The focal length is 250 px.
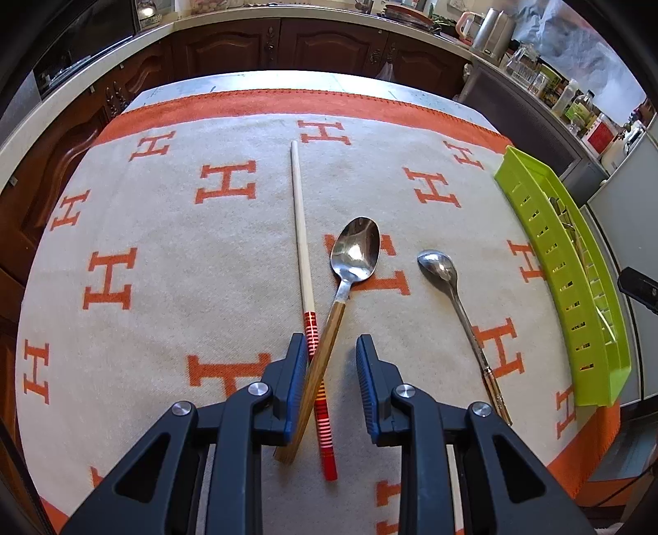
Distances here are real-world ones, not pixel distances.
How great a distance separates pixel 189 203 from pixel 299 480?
0.610 ft

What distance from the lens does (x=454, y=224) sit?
18.7 centimetres

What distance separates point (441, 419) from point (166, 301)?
0.14 metres

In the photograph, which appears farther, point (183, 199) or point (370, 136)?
point (370, 136)

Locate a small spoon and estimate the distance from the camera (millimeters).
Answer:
(452, 296), 153 millimeters

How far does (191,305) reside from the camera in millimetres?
126

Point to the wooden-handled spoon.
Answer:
(341, 288)

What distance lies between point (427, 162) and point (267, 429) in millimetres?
254

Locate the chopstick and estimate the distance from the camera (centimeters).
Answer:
(306, 283), 14.1 centimeters

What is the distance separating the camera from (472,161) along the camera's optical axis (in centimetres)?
24.6

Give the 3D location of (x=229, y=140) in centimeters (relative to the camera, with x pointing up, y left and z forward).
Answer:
(12.5, 8.9, 19.2)

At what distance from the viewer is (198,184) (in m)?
0.16

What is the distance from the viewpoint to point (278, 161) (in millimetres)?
186

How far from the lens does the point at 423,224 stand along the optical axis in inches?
7.06

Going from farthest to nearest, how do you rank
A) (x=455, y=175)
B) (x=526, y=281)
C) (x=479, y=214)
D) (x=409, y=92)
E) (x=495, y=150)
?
(x=409, y=92), (x=495, y=150), (x=455, y=175), (x=479, y=214), (x=526, y=281)

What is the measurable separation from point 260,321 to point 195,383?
4.9 cm

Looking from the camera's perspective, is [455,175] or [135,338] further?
[455,175]

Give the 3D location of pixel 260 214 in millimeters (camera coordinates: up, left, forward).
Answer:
(42, 44, 160)

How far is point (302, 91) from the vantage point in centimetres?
25.8

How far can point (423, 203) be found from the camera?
7.51 inches
